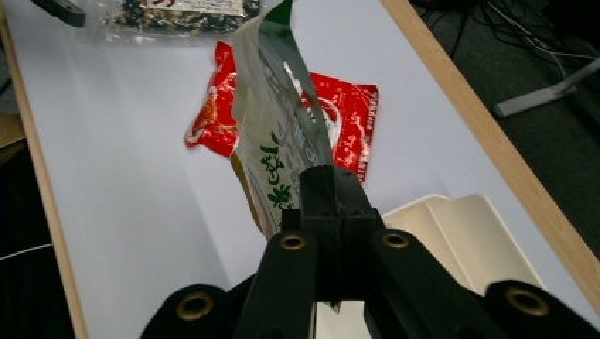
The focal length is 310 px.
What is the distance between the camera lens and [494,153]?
1.484 ft

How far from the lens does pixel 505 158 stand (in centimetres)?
45.1

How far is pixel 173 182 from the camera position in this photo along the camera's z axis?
334mm

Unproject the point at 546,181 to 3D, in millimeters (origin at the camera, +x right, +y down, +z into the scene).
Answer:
(1049, 51, 1294)

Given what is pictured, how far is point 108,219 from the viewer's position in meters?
0.309

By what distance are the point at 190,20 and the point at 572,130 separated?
174.3 centimetres

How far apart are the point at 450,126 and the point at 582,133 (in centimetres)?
148.5

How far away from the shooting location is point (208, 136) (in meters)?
0.348

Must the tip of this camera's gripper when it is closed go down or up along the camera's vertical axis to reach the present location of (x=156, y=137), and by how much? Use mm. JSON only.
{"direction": "up", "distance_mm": 43}

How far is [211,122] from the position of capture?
349 mm

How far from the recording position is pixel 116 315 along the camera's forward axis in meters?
0.281

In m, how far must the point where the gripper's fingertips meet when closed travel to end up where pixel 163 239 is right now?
0.256

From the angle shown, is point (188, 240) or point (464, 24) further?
point (464, 24)

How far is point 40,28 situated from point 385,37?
0.462 m

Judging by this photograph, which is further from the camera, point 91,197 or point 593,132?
point 593,132

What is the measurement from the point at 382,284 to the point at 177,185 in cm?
30.9

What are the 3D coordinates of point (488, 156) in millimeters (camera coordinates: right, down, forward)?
(275, -20, 445)

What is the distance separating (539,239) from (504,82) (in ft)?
4.469

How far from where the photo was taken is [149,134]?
1.146ft

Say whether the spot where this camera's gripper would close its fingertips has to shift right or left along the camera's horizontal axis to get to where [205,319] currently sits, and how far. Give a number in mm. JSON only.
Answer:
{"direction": "left", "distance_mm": 25}

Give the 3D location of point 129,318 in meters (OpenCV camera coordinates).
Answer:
(-0.157, 0.138, 0.282)

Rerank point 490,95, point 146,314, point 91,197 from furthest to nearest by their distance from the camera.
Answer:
1. point 490,95
2. point 91,197
3. point 146,314

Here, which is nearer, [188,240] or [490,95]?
[188,240]

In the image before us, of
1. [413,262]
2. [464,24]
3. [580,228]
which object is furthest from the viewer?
[464,24]

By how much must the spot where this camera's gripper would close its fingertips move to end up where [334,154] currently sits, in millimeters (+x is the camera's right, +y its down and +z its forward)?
(34, -25, 264)

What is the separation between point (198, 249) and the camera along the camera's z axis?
1.032 ft

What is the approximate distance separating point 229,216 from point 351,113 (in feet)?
0.655
